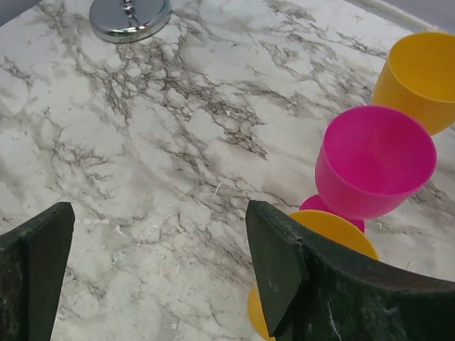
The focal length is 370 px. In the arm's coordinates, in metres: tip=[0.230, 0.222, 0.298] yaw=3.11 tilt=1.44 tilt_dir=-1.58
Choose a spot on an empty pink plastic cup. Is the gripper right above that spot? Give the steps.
Empty pink plastic cup: pixel (376, 161)
Spot straight below the gripper: (199, 320)
Gap right in the image ≈ 0.176 m
Gap up in the image ≈ 0.113 m
Image right, in the arm's axes = (cos(yaw), sin(yaw)) = (cos(3.11), sin(3.11)) = (-1.000, 0.032)
Image up, in the arm's axes = (-sin(yaw), cos(yaw)) = (-0.032, -1.000)
Move = gap right × image right + gap up × image up = 0.176 × (-1.000, 0.032) + 0.113 × (-0.032, -1.000) = (-0.180, -0.107) m
Target = tip + move = (0.230, 0.222) + (-0.180, -0.107) = (0.050, 0.115) m
Length of the move = √((-0.180)² + (-0.107)²) = 0.209 m
Lined up (within 0.02 m)? 0.209 ≥ 0.02, so no
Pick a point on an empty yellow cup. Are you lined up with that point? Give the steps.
Empty yellow cup: pixel (426, 69)
Spot straight below the gripper: (199, 320)
Gap right in the image ≈ 0.237 m
Gap up in the image ≈ 0.196 m
Image right, in the arm's axes = (cos(yaw), sin(yaw)) = (cos(3.11), sin(3.11)) = (-1.000, 0.032)
Image up, in the arm's axes = (-sin(yaw), cos(yaw)) = (-0.032, -1.000)
Move = gap right × image right + gap up × image up = 0.237 × (-1.000, 0.032) + 0.196 × (-0.032, -1.000) = (-0.243, -0.188) m
Target = tip + move = (0.230, 0.222) + (-0.243, -0.188) = (-0.013, 0.034) m
Length of the move = √((-0.243)² + (-0.188)²) = 0.307 m
Lined up (within 0.02 m)? 0.307 ≥ 0.02, so no
